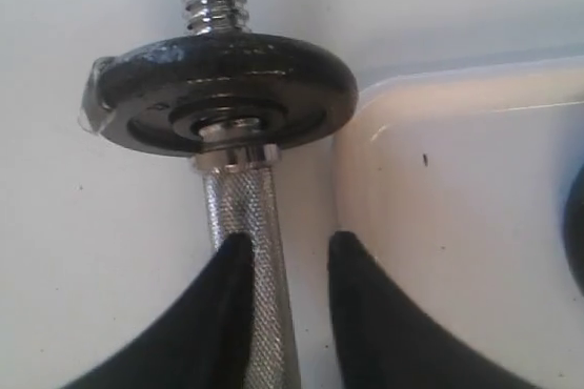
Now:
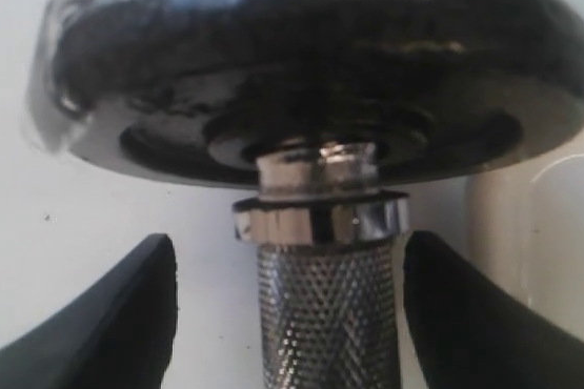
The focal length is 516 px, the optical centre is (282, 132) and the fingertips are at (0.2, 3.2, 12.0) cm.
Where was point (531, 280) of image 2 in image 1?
[377, 196]
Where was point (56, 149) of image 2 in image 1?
[97, 130]
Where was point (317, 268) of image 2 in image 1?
[230, 180]
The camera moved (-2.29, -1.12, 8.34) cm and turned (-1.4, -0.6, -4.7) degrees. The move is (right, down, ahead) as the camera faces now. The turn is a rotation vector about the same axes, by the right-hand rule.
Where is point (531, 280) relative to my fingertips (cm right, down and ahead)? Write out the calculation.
In image 1: (377, 196)
Lens distortion: small
With the camera's turn undone = (377, 196) rotated by (1.4, 0.6, 4.7) degrees = (377, 191)
Shift in x = 377 - 531 = -154 px
Pixels from centre = 377 - 282 = 95 px
Depth = (focal length × move right - pixels from centre × move ahead) / shift = (516 × (-2.29) - 95 × 8.34) / (-154) = (-1181.64 - 792.3) / (-154) = -1973.94 / (-154) = 12.8 cm
Right of the camera = (x - centre x) × depth / focal length = (531 - 282) × 12.8 / 516 = 6.2 cm
Down from the camera = (y - centre y) × depth / focal length = (280 - 132) × 12.8 / 516 = 3.7 cm
Offset = (right, down, depth) - fingertips = (6.2, 3.7, 12.8) - (0.2, 3.2, 12.0) = (6.0, 0.5, 0.8) cm
Would closing now pinch that exact spot? no
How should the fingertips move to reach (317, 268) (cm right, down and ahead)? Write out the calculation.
In image 1: (230, 180)
Lens distortion: small
With the camera's turn undone = (230, 180) rotated by (1.4, 0.6, 4.7) degrees = (232, 163)
Shift in y = 163 - 268 = -105 px
Pixels from centre = 163 - 132 = 31 px
Depth = (focal length × move down - pixels from centre × move ahead) / shift = (516 × (-1.12) - 31 × 8.34) / (-105) = (-577.92 - 258.54) / (-105) = -836.46 / (-105) = 8.0 cm
Right of the camera = (x - centre x) × depth / focal length = (317 - 282) × 8.0 / 516 = 0.5 cm
Down from the camera = (y - centre y) × depth / focal length = (268 - 132) × 8.0 / 516 = 2.1 cm
Offset = (right, down, depth) - fingertips = (0.5, 2.1, 8.0) - (0.2, 3.2, 12.0) = (0.3, -1.1, -4.0) cm
Would closing now pinch that exact spot? no
